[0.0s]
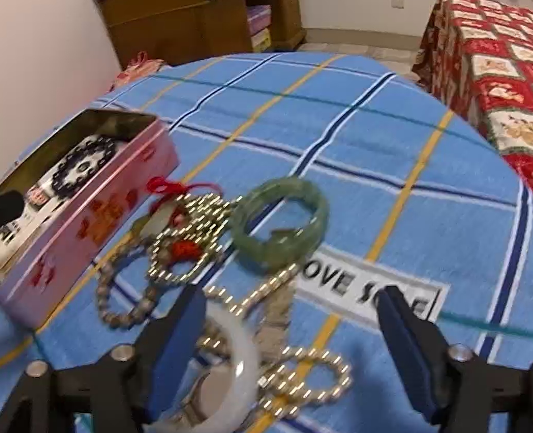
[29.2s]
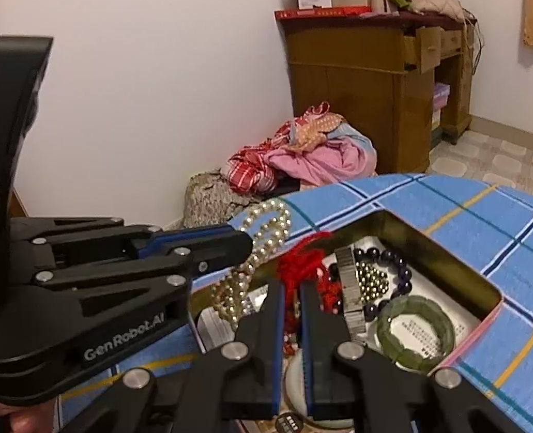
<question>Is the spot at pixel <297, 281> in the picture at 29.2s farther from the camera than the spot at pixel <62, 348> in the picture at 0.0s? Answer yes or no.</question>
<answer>No.</answer>
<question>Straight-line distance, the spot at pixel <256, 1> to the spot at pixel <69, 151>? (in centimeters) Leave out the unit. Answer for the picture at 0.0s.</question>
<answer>172.3</answer>
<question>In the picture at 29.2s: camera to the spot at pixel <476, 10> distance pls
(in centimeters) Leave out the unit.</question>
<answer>133.8</answer>
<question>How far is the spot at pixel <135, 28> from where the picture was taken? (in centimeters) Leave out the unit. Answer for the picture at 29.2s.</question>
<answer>84.8</answer>
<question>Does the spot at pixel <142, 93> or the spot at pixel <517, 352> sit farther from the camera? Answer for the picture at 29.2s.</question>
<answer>spot at pixel <142, 93></answer>
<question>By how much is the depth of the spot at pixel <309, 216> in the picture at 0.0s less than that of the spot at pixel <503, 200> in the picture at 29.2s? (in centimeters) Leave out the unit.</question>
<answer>10.8</answer>
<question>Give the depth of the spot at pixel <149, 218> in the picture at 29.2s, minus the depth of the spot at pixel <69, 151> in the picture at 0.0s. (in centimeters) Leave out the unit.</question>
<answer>88.2</answer>
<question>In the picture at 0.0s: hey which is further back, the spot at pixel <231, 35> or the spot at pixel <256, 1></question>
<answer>spot at pixel <256, 1></answer>
